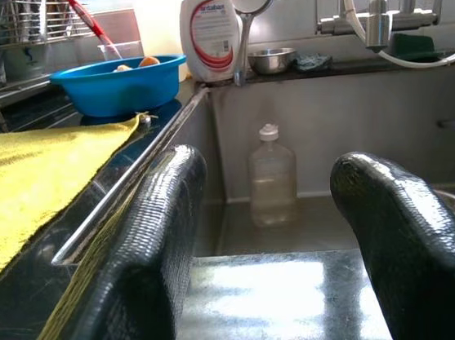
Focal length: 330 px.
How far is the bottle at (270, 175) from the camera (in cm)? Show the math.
True size ≈ 7.6 cm
Endpoints: (250, 176), (295, 174)
Apparent size = √((295 − 250)² + (176 − 174)²) = 45 px
Depth = focal length × true size ÷ apparent size = 330 × 7.6 ÷ 45 = 55.7 cm
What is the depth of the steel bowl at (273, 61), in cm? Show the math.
True size ≈ 7.3 cm
Endpoints: (249, 63), (294, 60)
Apparent size = √((294 − 249)² + (63 − 60)²) = 45 px
Depth = focal length × true size ÷ apparent size = 330 × 7.3 ÷ 45 = 53.5 cm
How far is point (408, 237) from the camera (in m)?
0.062
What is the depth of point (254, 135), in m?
0.572
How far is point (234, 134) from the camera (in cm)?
57.1
